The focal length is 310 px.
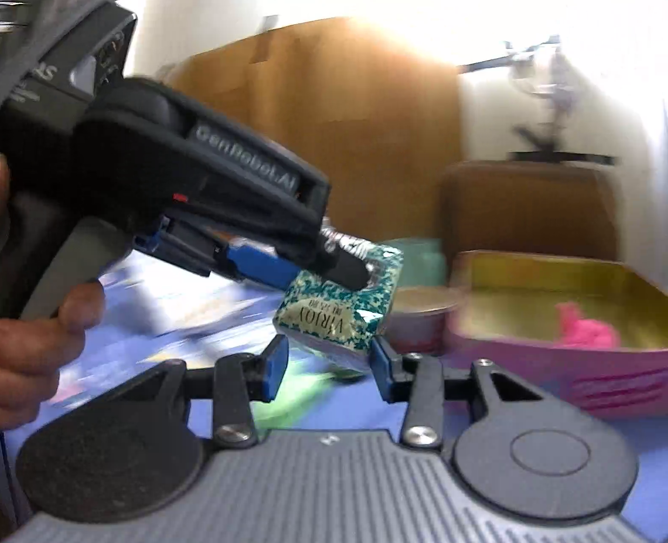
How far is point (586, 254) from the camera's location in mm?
416

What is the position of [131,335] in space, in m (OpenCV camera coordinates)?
(-0.288, 0.092, 0.379)

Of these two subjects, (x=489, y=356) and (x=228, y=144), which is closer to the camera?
(x=228, y=144)

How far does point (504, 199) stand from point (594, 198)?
177mm

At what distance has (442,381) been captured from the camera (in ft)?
0.264

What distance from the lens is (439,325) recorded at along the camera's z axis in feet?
0.987

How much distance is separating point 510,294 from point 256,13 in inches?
32.89

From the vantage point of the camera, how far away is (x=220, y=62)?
60.2cm

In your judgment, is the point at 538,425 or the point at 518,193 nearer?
the point at 538,425

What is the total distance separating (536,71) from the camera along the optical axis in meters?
0.383

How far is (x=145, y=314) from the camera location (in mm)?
394

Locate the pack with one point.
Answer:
(336, 307)

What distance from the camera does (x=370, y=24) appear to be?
0.476 metres

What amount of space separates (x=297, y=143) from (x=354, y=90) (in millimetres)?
156

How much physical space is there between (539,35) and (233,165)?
64.2 cm

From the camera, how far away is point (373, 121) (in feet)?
1.740

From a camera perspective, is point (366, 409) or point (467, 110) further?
point (467, 110)

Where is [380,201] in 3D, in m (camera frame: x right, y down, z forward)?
(0.086, -0.128, 0.566)
